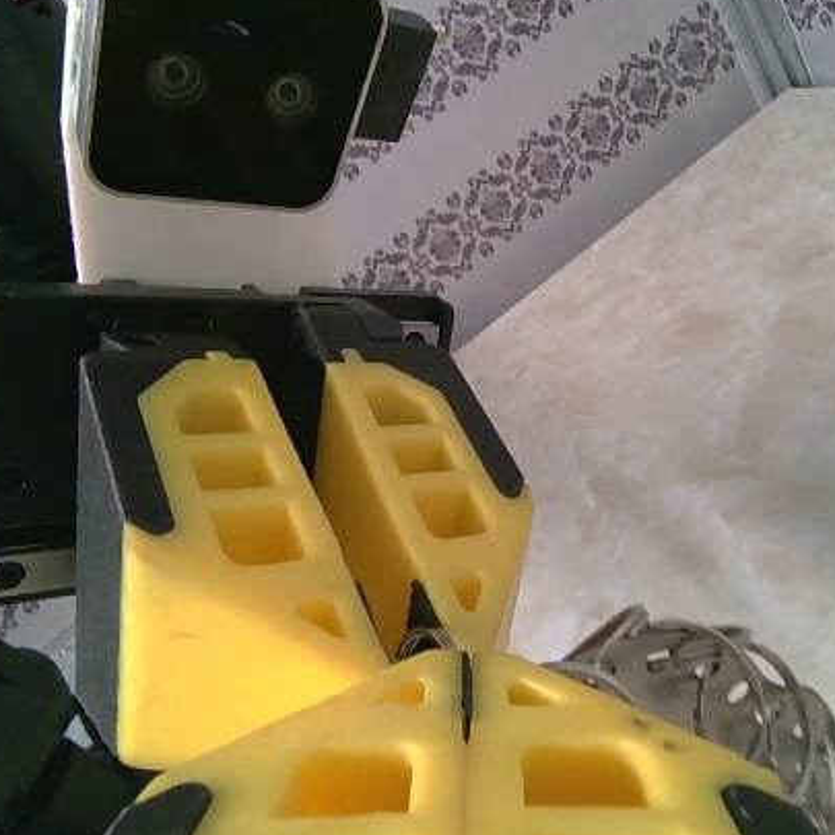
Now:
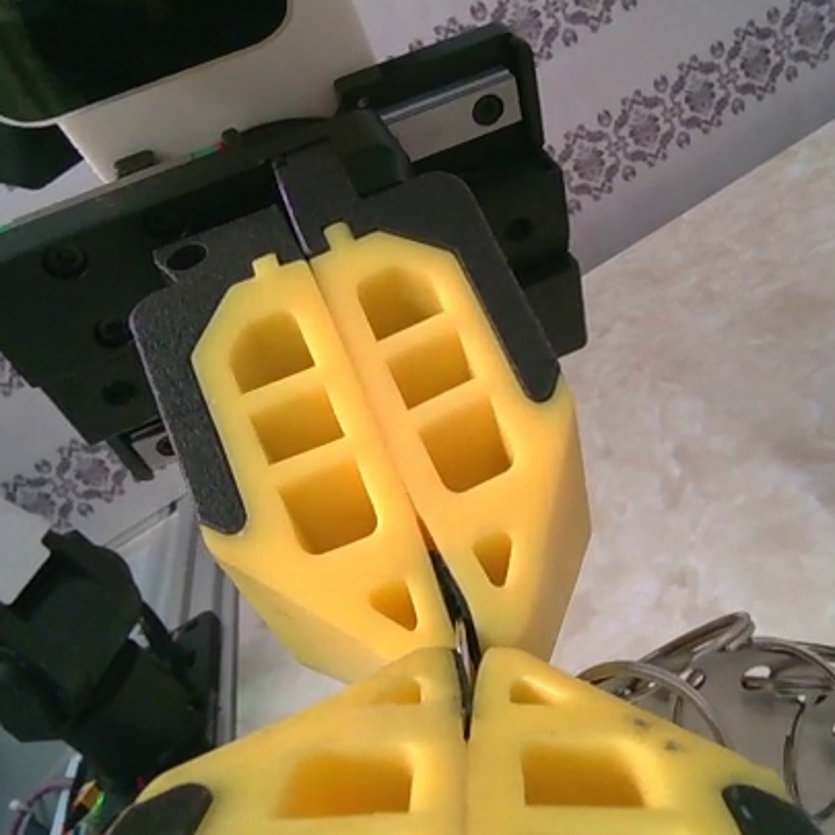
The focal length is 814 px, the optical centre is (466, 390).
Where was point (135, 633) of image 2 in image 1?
[71, 732]
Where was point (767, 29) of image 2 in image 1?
[651, 60]
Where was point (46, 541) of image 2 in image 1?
out of view
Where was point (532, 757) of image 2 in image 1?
on the gripper
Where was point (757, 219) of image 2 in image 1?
[659, 243]
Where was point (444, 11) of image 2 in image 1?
hidden
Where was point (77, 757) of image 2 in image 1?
out of view
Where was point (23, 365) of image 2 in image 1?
moved
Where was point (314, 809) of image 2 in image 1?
on the gripper
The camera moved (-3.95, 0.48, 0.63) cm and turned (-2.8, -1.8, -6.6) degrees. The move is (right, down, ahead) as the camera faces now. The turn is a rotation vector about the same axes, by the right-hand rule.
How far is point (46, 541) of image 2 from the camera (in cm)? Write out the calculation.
Match in image 1: out of view, so can't triangulate
Depth by eye ~ 42.7 cm
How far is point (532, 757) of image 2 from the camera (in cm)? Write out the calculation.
Match in image 1: it moves with the camera, so can't triangulate
Depth by eye ~ 6.9 cm
